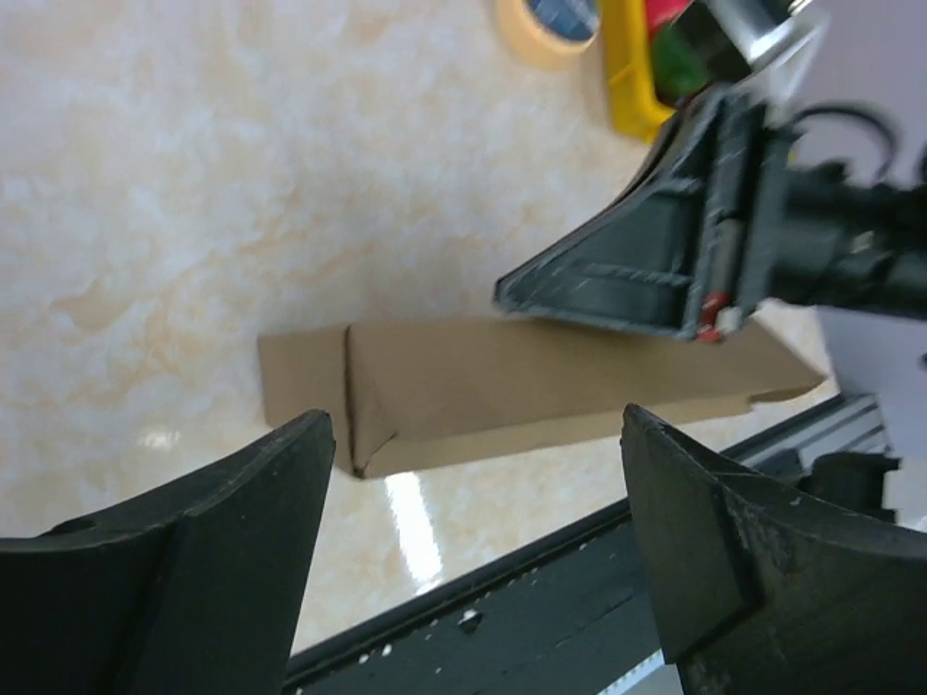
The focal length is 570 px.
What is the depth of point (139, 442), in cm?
34.1
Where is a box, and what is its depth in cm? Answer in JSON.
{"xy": [420, 394], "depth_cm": 20.7}
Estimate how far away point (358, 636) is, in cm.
38.4
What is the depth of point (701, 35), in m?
0.258
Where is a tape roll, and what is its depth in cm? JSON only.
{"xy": [548, 32], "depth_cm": 52.2}
